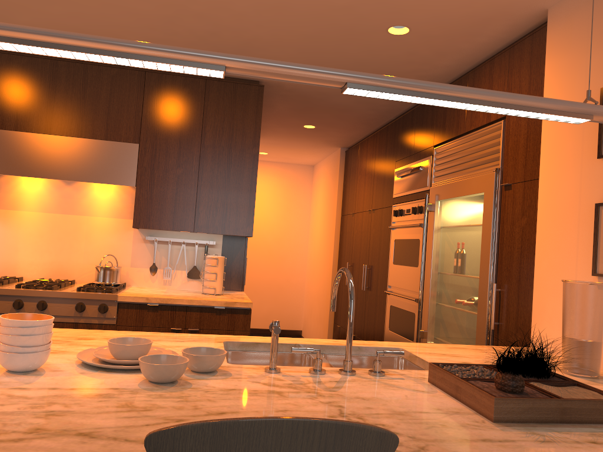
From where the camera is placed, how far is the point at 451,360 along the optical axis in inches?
80.8

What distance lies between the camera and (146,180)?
386 centimetres

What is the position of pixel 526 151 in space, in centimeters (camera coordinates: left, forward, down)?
(-119, 275, -39)

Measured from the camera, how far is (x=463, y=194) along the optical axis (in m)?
3.34

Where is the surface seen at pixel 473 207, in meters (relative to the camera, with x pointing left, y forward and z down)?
(-1.07, 3.26, -0.12)

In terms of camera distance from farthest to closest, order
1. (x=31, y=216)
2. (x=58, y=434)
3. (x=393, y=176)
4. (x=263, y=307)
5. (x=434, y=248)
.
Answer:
(x=263, y=307), (x=393, y=176), (x=31, y=216), (x=434, y=248), (x=58, y=434)

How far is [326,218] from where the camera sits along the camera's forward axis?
22.7ft

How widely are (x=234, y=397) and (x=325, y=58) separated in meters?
2.68

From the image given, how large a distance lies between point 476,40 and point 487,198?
918 millimetres

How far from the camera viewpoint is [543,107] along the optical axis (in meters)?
1.77

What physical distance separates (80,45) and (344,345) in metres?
1.49

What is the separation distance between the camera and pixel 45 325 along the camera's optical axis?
1.45 meters

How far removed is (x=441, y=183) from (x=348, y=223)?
239cm

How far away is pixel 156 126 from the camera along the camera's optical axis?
388 cm

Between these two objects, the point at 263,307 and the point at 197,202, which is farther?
the point at 263,307

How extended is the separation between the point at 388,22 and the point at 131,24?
1545mm

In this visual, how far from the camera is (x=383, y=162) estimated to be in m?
5.02

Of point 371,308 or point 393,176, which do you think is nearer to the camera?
point 393,176

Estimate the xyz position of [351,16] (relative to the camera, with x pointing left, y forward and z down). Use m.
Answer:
(-0.27, 2.85, -1.14)

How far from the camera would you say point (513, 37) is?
297 cm

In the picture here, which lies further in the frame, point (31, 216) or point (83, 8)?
point (31, 216)

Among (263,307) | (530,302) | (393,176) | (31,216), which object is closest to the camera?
(530,302)

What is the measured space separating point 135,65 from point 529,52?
7.07 ft
